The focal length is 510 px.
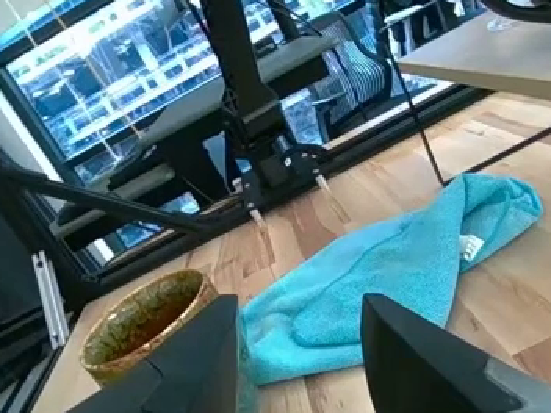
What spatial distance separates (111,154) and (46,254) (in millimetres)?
3013

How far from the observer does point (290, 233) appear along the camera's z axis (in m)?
0.668

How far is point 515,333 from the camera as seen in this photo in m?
0.336

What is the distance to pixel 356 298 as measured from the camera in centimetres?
42.1

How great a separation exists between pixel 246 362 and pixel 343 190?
0.395m

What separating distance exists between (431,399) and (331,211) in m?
0.597

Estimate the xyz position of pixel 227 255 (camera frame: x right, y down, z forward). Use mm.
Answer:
(-67, 69, 703)

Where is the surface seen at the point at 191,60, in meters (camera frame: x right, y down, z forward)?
(-0.587, -1.017, 3.557)

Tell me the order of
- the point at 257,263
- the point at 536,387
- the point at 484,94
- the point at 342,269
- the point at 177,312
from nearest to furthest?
the point at 536,387
the point at 177,312
the point at 342,269
the point at 257,263
the point at 484,94

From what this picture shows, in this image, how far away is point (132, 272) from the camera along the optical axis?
81.5cm

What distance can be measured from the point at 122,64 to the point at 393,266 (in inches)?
134.07

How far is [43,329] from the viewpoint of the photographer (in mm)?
847

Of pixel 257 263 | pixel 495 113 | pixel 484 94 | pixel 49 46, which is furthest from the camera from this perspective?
pixel 49 46

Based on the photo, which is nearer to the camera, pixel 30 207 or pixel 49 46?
pixel 30 207

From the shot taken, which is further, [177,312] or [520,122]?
[520,122]

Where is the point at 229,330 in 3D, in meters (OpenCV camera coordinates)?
(-0.008, 0.021, 0.084)

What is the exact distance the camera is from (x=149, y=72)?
350.5 cm

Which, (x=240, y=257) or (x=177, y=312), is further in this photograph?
(x=240, y=257)

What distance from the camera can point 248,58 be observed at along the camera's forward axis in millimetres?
664

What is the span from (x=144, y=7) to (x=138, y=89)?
1.782 feet

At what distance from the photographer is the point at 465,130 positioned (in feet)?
2.265

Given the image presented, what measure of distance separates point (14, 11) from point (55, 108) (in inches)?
26.69

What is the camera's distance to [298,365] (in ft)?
1.283
